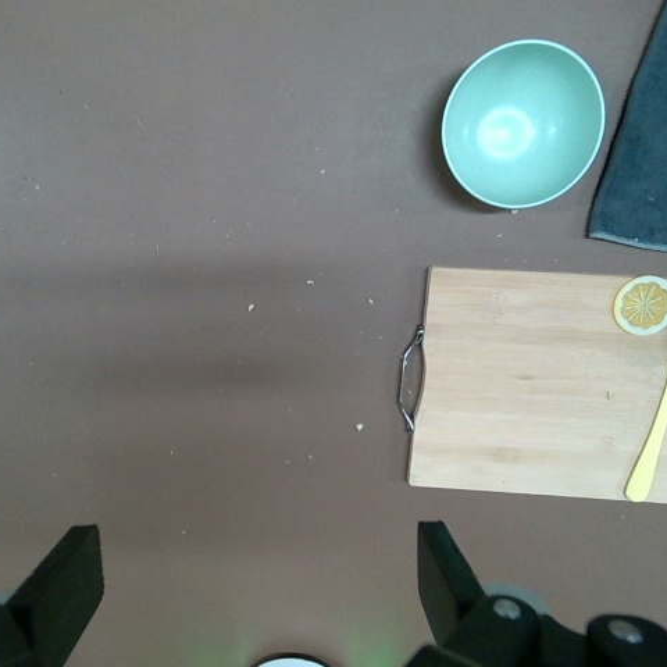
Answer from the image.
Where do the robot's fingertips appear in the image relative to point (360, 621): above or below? above
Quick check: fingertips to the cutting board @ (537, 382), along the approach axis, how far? 0.369 metres
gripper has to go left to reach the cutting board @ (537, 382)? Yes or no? no
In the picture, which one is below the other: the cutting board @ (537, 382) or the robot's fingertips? the robot's fingertips
